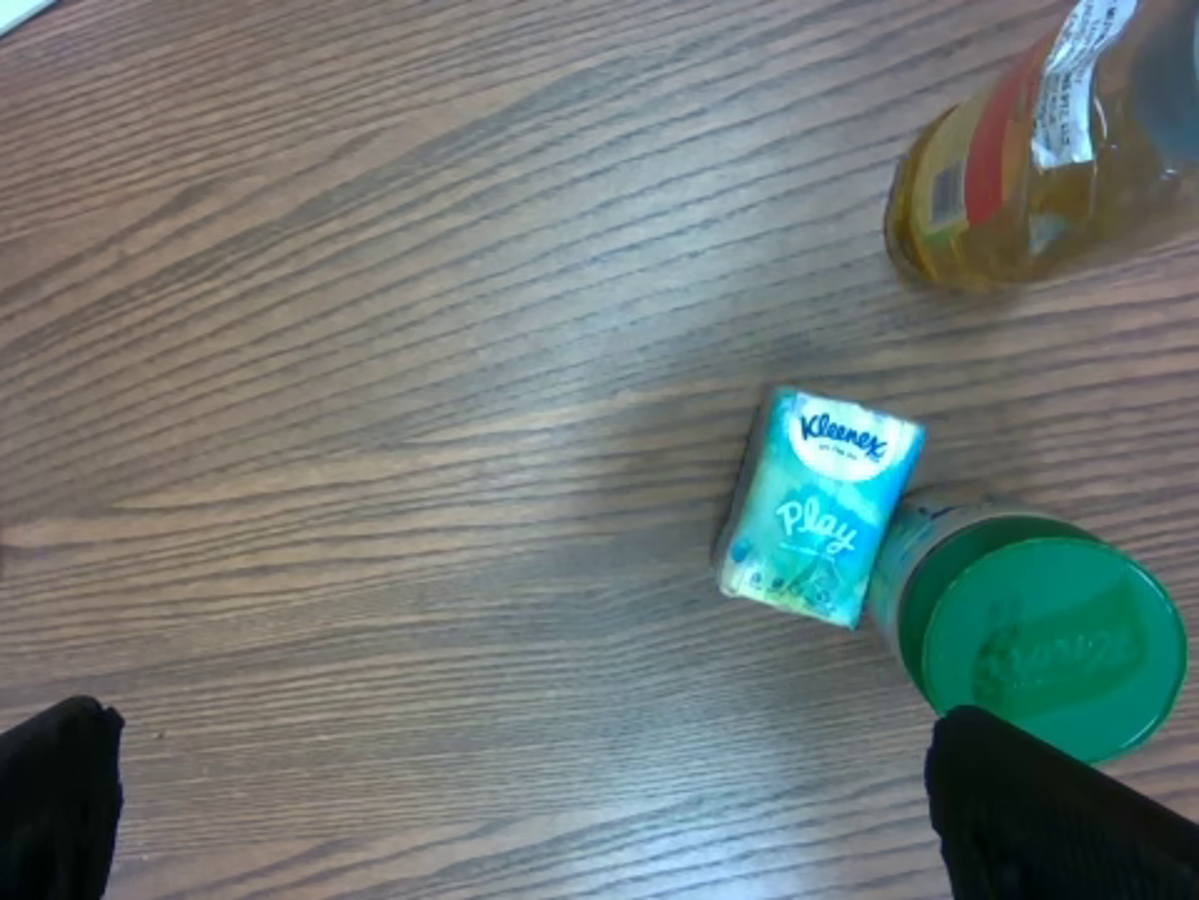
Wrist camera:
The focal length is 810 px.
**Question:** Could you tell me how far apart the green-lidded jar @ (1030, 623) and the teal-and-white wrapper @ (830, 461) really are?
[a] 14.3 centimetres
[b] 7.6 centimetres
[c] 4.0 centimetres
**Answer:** [b] 7.6 centimetres

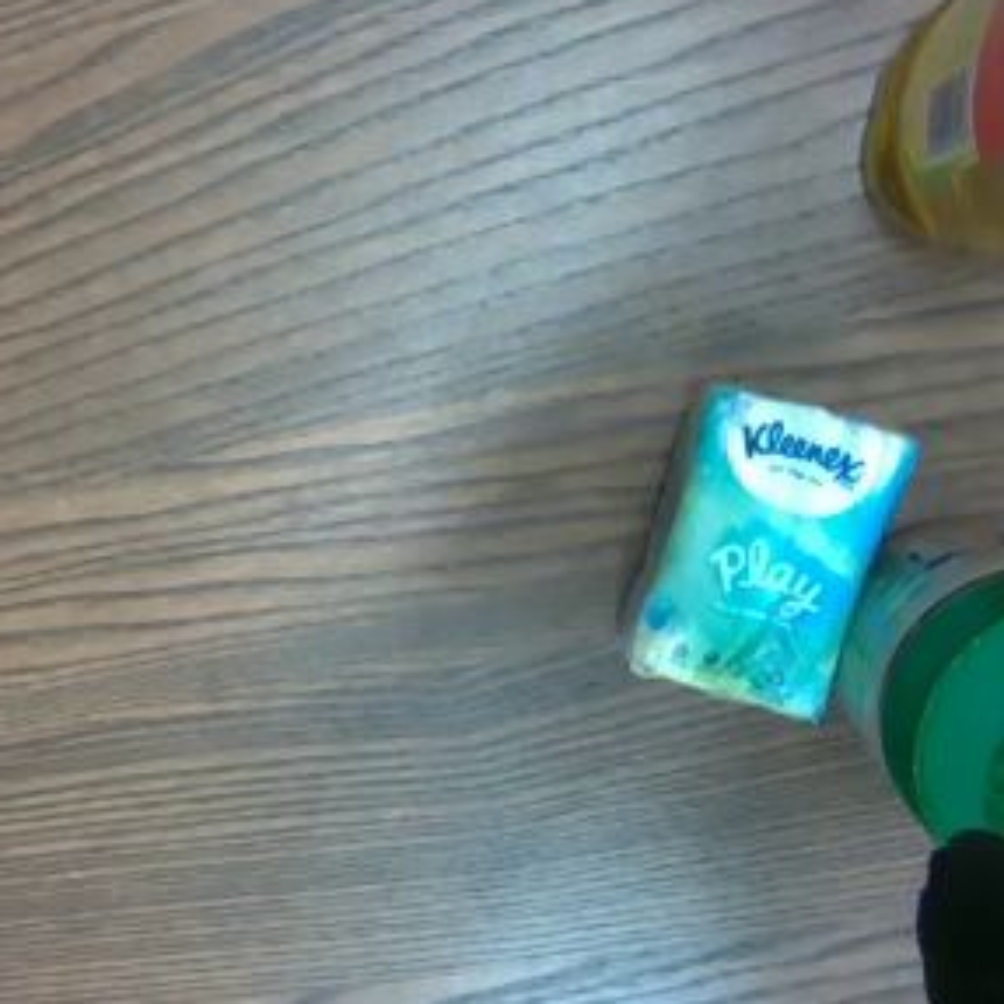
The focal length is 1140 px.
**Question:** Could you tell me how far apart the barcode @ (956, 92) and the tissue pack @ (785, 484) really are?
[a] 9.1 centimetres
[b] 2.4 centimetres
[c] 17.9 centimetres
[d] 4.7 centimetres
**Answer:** [a] 9.1 centimetres

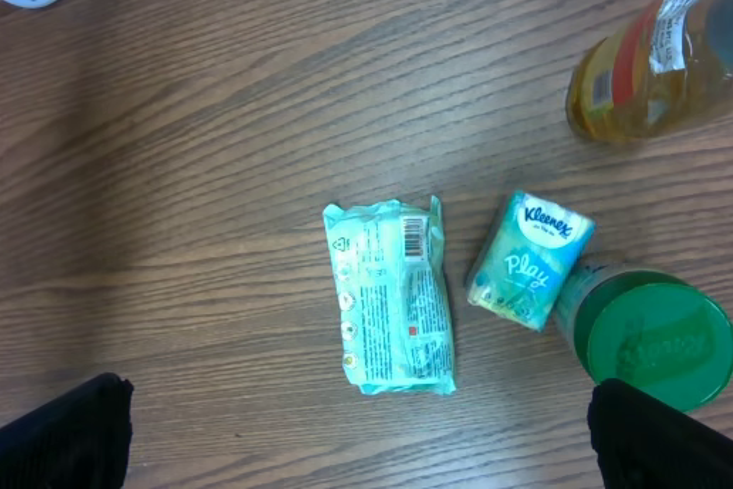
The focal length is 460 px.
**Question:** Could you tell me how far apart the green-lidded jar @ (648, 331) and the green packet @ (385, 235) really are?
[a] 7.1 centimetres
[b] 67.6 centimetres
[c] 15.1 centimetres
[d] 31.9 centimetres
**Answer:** [c] 15.1 centimetres

